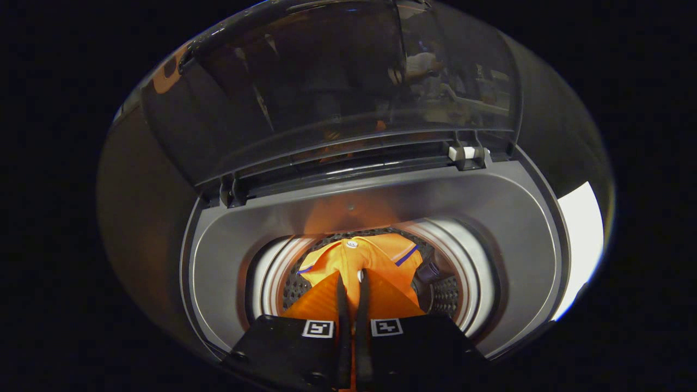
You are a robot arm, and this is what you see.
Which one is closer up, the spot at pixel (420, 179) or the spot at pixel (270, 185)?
spot at pixel (420, 179)
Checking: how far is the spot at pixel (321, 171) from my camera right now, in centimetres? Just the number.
19
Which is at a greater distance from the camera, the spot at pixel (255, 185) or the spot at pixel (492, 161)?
spot at pixel (255, 185)
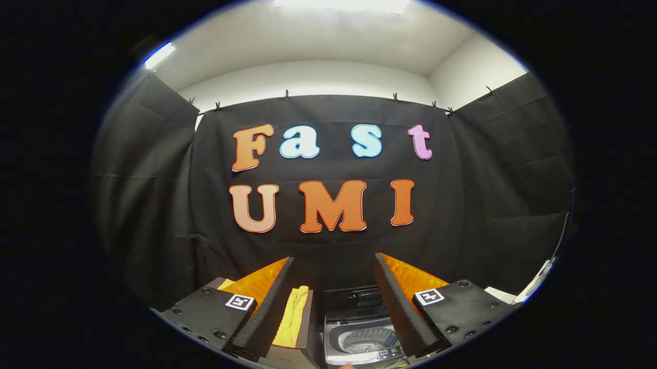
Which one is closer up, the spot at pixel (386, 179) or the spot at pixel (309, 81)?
spot at pixel (386, 179)
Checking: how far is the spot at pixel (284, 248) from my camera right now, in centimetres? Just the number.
87
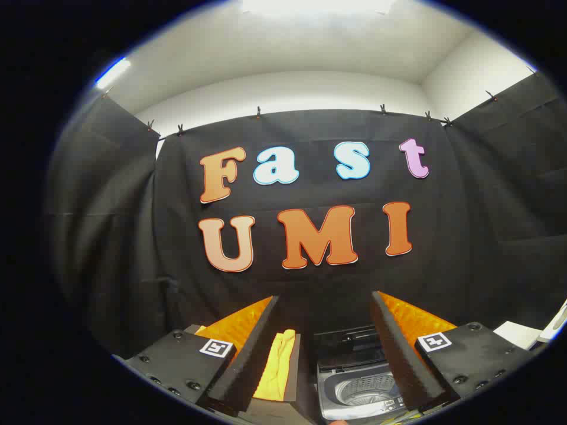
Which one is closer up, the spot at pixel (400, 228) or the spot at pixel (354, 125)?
spot at pixel (400, 228)
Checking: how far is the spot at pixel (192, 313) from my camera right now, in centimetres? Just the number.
90
